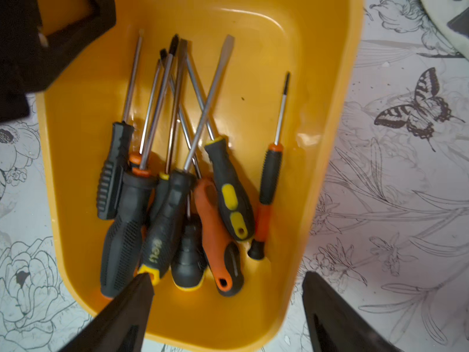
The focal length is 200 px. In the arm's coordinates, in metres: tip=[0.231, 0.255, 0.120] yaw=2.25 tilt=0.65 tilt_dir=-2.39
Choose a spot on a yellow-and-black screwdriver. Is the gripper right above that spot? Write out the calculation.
Yellow-and-black screwdriver: at (161, 238)
Going straight down, the gripper lands at: (231, 257)
Offset right in the picture ~ -0.051 m
Offset up in the picture ~ 0.013 m
Picture right, in the arm's axes = (cos(yaw), sin(yaw)) = (cos(2.25), sin(2.25)) = (-0.628, 0.778)
Picture up, in the arm's axes = (-sin(yaw), cos(yaw)) = (-0.778, -0.628)
Move = offset right * picture right + offset up * picture up = -0.051 * (-0.628, 0.778) + 0.013 * (-0.778, -0.628) = (0.022, -0.048) m
Goal = tip + move = (0.231, 0.255) + (0.022, -0.048) = (0.253, 0.207) m
Distance to move = sqrt(0.022**2 + (-0.048)**2) = 0.053 m
Lined up (within 0.02 m)? 0.053 >= 0.02, so no
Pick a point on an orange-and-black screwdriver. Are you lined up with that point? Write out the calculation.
Orange-and-black screwdriver: at (273, 158)
Going straight down, the gripper lands at: (231, 257)
Offset right in the picture ~ 0.033 m
Offset up in the picture ~ 0.071 m
Picture right, in the arm's axes = (cos(yaw), sin(yaw)) = (cos(2.25), sin(2.25)) = (-0.628, 0.778)
Picture up, in the arm's axes = (-sin(yaw), cos(yaw)) = (-0.778, -0.628)
Move = offset right * picture right + offset up * picture up = 0.033 * (-0.628, 0.778) + 0.071 * (-0.778, -0.628) = (-0.076, -0.019) m
Goal = tip + move = (0.231, 0.255) + (-0.076, -0.019) = (0.155, 0.236) m
Distance to move = sqrt((-0.076)**2 + (-0.019)**2) = 0.078 m
Lined up (within 0.02 m)? 0.078 >= 0.02, so no
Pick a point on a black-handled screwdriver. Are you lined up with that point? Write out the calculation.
Black-handled screwdriver: at (122, 241)
Going straight down, the gripper lands at: (231, 257)
Offset right in the picture ~ -0.081 m
Offset up in the picture ~ 0.011 m
Picture right, in the arm's axes = (cos(yaw), sin(yaw)) = (cos(2.25), sin(2.25)) = (-0.628, 0.778)
Picture up, in the arm's axes = (-sin(yaw), cos(yaw)) = (-0.778, -0.628)
Move = offset right * picture right + offset up * picture up = -0.081 * (-0.628, 0.778) + 0.011 * (-0.778, -0.628) = (0.042, -0.070) m
Goal = tip + move = (0.231, 0.255) + (0.042, -0.070) = (0.273, 0.185) m
Distance to move = sqrt(0.042**2 + (-0.070)**2) = 0.082 m
Lined up (within 0.02 m)? 0.082 >= 0.02, so no
